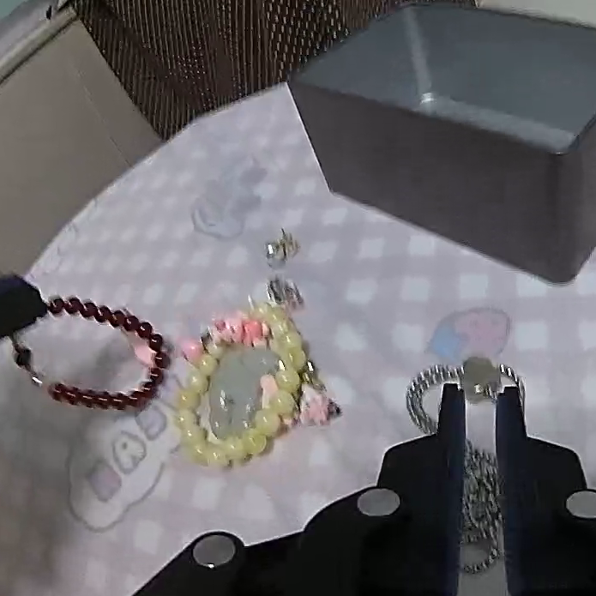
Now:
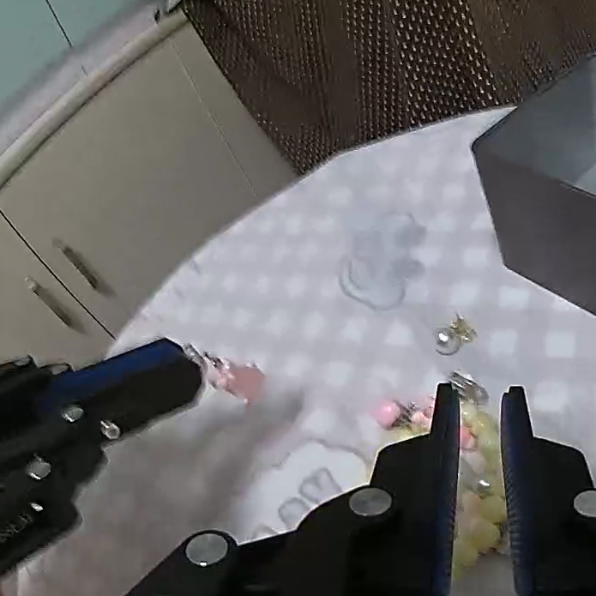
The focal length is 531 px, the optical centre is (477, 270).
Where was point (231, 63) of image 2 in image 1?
[118, 57]
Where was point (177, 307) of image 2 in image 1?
[58, 263]
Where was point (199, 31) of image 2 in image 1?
[87, 25]
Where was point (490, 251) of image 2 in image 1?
[317, 179]
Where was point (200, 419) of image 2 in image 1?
[74, 352]
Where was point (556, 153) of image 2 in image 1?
[373, 90]
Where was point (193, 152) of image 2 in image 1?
[82, 145]
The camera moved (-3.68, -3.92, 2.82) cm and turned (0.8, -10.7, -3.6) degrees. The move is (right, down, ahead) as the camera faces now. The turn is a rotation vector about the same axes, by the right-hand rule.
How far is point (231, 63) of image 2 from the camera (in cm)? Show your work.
Same point in image 1: (118, 57)
Lens distortion: too large to triangulate
Estimated depth ≈ 78.5 cm
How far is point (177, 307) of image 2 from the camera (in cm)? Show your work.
Same point in image 1: (58, 263)
Lens distortion: too large to triangulate
Estimated depth ≈ 29.2 cm
